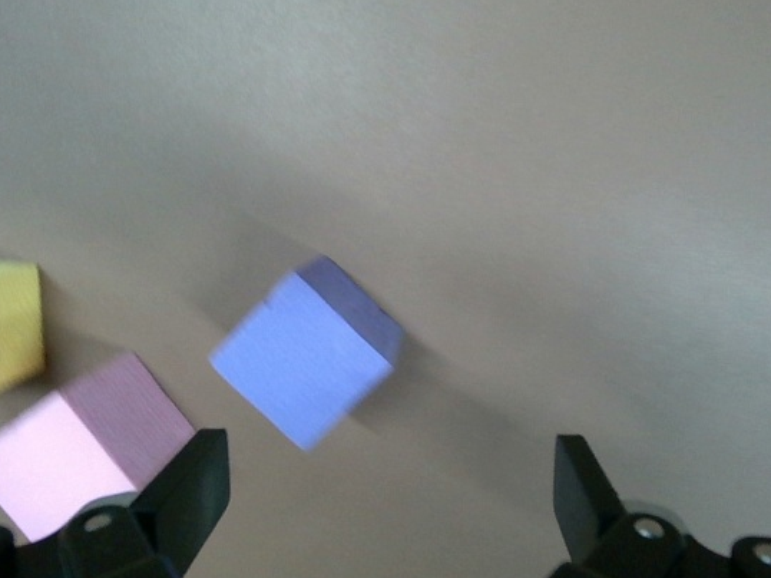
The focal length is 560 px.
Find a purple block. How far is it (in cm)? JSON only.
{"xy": [307, 354], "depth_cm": 24.7}
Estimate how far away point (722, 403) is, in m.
0.305
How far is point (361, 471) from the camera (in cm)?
31.9
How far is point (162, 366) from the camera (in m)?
0.314
